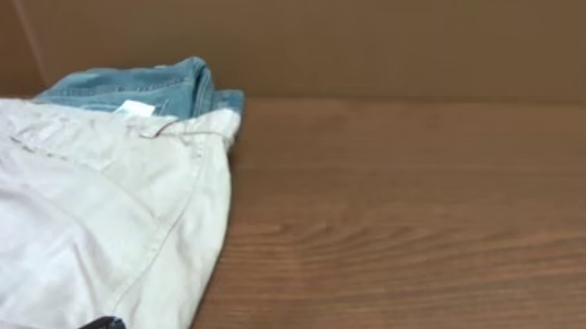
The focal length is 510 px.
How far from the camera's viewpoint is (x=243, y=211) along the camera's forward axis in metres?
0.441

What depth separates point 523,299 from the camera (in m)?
0.318

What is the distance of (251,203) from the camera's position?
45.0cm

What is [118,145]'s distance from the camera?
0.465 m

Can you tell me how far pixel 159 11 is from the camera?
636mm

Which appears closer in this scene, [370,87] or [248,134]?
[248,134]

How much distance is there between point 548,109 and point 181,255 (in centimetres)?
44.9

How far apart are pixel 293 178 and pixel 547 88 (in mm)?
333

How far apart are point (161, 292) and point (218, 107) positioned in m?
0.289

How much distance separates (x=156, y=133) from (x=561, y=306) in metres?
0.359

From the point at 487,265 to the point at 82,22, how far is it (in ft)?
1.833

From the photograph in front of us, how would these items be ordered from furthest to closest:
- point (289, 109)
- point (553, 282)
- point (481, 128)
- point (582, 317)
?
point (289, 109)
point (481, 128)
point (553, 282)
point (582, 317)

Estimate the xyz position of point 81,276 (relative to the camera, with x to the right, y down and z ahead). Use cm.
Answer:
(-12.9, 6.9, 34.1)

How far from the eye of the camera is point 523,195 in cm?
42.1

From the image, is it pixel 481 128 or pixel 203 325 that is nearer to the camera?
pixel 203 325

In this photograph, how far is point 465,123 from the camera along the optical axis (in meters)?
0.554

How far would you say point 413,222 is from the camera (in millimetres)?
405

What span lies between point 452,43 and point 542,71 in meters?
0.113

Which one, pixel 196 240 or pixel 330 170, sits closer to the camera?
pixel 196 240

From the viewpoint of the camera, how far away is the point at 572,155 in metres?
0.476

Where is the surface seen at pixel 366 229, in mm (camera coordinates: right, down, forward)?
(59, 51, 402)

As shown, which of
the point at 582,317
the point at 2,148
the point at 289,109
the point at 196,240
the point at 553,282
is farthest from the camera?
the point at 289,109

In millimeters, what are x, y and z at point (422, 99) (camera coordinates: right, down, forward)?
(161, -80, 616)
